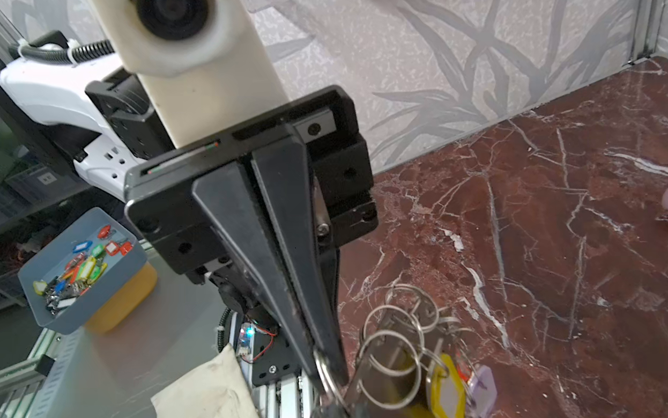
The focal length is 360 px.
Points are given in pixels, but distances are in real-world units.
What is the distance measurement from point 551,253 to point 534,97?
0.421m

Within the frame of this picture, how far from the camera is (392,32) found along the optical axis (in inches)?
25.70

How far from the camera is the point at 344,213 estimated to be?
181 mm

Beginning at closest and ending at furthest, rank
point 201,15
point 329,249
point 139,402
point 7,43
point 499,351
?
point 201,15 → point 329,249 → point 499,351 → point 139,402 → point 7,43

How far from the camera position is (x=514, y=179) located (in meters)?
0.572

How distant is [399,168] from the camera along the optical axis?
69.8 cm

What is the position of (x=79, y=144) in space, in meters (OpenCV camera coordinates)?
(-0.257, -0.061, 0.374)

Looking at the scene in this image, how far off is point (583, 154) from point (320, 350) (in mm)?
606

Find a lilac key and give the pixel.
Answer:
(483,390)

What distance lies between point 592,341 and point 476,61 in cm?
51.1

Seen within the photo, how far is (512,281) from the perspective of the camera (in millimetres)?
457

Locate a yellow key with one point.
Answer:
(448, 395)

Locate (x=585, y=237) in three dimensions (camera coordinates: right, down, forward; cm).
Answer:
(32.5, 3.5, 45.9)

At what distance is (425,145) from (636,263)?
44.9cm

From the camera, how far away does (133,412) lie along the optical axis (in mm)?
536

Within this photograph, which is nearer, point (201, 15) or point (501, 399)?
point (201, 15)

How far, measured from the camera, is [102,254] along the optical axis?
0.728m

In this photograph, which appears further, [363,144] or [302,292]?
[363,144]

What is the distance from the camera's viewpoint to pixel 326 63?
672 millimetres
